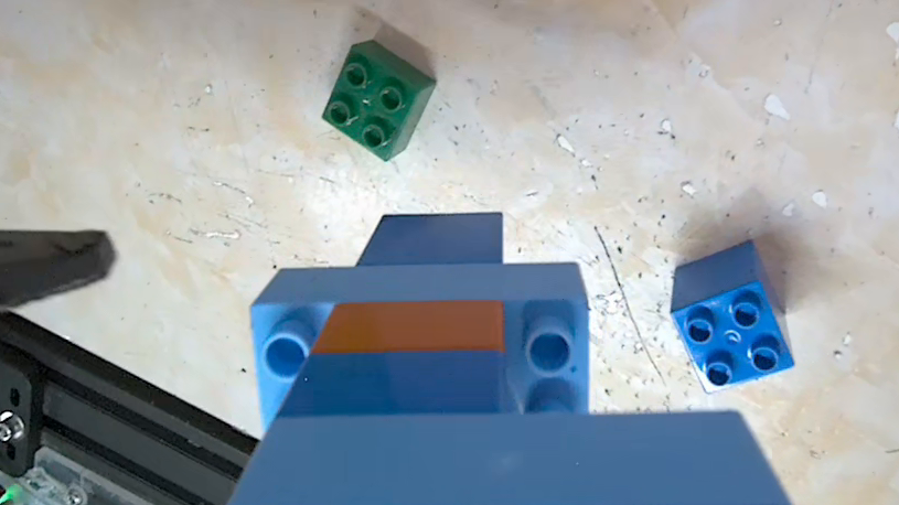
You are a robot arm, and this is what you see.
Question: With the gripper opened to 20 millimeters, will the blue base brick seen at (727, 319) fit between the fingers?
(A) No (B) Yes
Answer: A

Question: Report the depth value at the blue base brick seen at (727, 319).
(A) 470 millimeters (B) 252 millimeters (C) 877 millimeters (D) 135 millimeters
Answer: B

